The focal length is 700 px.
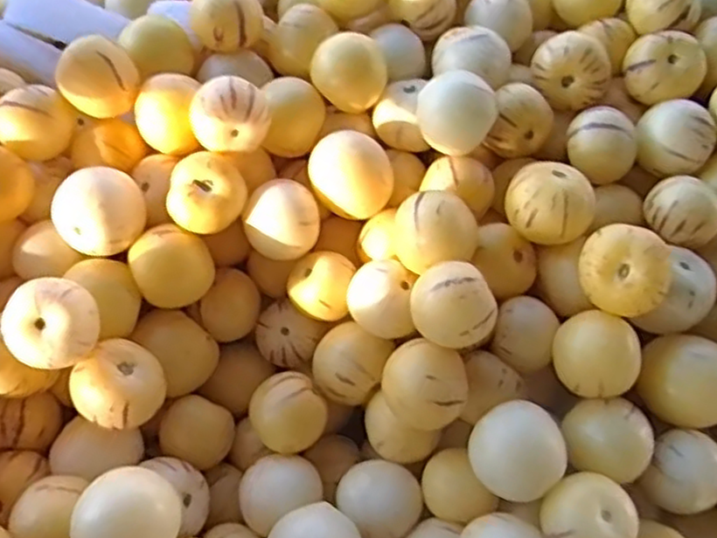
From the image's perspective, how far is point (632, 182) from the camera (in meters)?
0.514

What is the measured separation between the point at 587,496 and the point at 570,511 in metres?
0.013

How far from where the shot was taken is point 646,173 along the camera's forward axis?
1.677 ft

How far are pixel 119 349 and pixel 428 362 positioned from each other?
0.198m

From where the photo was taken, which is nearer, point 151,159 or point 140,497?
point 140,497

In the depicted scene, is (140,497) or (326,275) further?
(326,275)

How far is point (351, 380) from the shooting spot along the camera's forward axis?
48.2 centimetres

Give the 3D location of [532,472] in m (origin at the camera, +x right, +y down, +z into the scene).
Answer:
(0.104, 0.121, 0.416)

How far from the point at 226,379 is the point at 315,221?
13.7cm

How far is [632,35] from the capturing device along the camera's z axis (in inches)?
21.03

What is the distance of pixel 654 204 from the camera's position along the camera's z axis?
0.481 meters

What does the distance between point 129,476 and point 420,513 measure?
0.625ft

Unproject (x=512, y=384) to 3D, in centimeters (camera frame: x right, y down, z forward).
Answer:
(10.1, 7.6, 45.8)

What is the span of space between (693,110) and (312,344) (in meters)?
0.319

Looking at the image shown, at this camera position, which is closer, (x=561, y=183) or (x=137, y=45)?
(x=561, y=183)

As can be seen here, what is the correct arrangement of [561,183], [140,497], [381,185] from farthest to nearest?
1. [381,185]
2. [561,183]
3. [140,497]

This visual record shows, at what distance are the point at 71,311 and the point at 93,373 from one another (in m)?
0.043

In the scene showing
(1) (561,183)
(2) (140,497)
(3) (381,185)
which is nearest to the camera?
(2) (140,497)

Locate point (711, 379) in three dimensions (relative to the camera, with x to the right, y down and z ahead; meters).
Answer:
(0.221, 0.069, 0.437)

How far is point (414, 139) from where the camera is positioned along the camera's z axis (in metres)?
0.522

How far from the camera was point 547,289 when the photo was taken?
48.4cm

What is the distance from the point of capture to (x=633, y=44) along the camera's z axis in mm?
520

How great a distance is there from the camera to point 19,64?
0.563 meters
